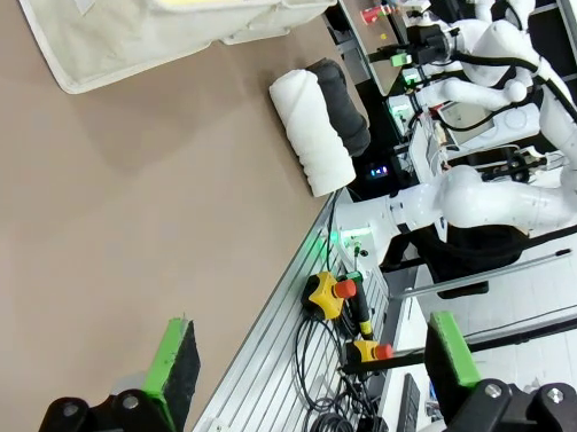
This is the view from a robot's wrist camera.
Q: Distance of the spot at pixel (166, 71) from the lens?
A: The spot at pixel (166, 71) sits about 47.1 cm away.
Q: Compute the depth of the spot at pixel (256, 222) in camera coordinates.
A: Roughly 55.4 cm.
Q: Which is farther from the spot the photo was taken from, the spot at pixel (454, 190) or the spot at pixel (255, 350)?
A: The spot at pixel (454, 190) is more distant.
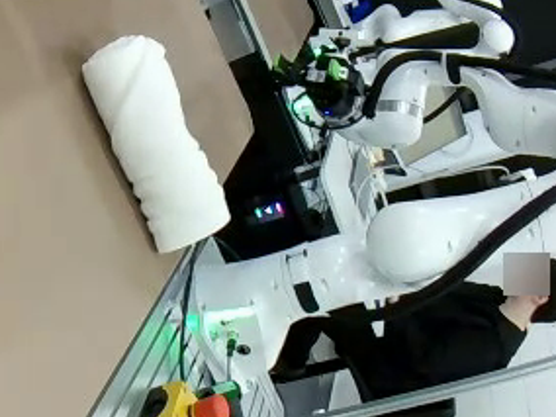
Q: Distance of the white towel at (155, 141) from the lens?
A: The white towel at (155, 141) sits about 65.7 cm away.
Q: Compute the depth of the spot at pixel (535, 22) in camera coordinates.
A: Roughly 422.9 cm.
Q: Which is farther from the spot the photo was taken from, the spot at pixel (208, 296) or the spot at pixel (190, 116)?
A: The spot at pixel (208, 296) is more distant.
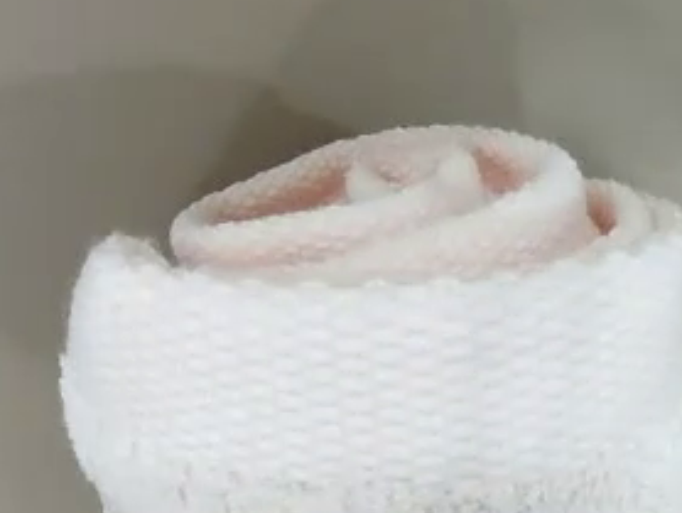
Q: Distance of the spot at pixel (361, 450) from the lens?
A: The spot at pixel (361, 450) sits about 7.8 cm away.
Q: Compute the depth of the spot at pixel (266, 327) in camera coordinates.
A: Roughly 7.8 cm.
Q: Which is farther from the spot the photo was taken from, the spot at pixel (450, 352) or the spot at pixel (435, 87)?
A: The spot at pixel (435, 87) is more distant.
